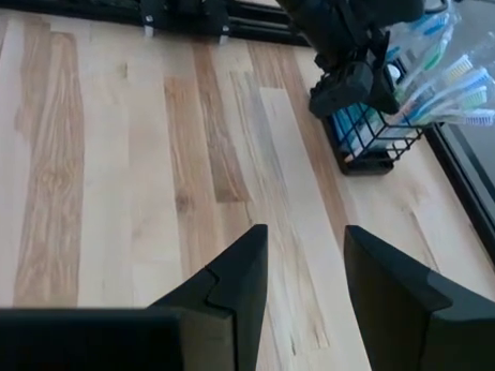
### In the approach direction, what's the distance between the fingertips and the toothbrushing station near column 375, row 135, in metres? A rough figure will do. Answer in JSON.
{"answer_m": 0.30}

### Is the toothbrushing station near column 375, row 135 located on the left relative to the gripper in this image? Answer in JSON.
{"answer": false}

